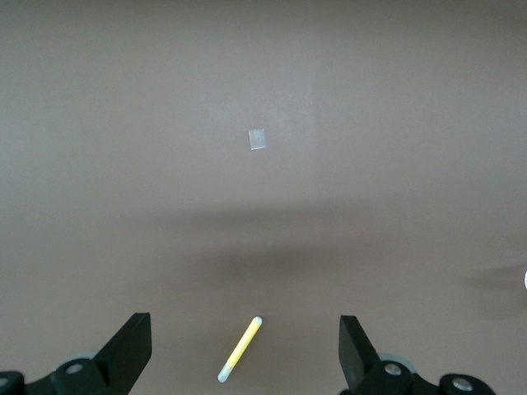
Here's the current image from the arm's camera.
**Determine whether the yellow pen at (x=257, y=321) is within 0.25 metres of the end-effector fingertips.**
No

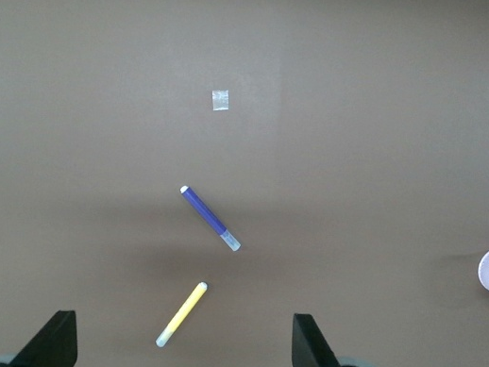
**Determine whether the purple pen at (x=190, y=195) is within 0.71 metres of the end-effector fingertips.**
Yes

